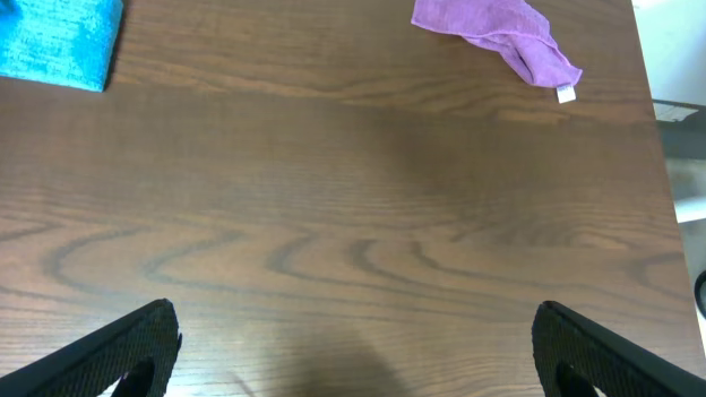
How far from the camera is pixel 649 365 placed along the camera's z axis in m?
0.062

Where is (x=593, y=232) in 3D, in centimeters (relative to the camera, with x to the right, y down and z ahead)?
(33.1, 4.7, 50.5)

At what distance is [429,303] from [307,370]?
0.527ft

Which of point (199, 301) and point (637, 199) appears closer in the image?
point (199, 301)

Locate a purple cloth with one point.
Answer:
(488, 29)

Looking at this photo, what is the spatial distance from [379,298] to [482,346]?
13.9 centimetres

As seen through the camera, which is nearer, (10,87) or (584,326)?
(584,326)

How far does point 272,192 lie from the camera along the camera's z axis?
1.450 feet

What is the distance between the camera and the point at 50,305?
37.7 centimetres

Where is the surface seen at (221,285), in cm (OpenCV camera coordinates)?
(-14.7, 9.7, 40.9)

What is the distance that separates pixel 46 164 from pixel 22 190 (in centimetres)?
3.6

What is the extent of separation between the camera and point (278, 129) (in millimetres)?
461

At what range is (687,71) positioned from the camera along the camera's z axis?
107.1cm

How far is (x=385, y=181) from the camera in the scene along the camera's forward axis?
0.470 meters

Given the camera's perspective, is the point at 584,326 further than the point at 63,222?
No

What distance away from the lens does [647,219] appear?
524mm

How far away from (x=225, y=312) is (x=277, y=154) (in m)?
0.193

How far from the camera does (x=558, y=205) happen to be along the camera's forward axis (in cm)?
50.5
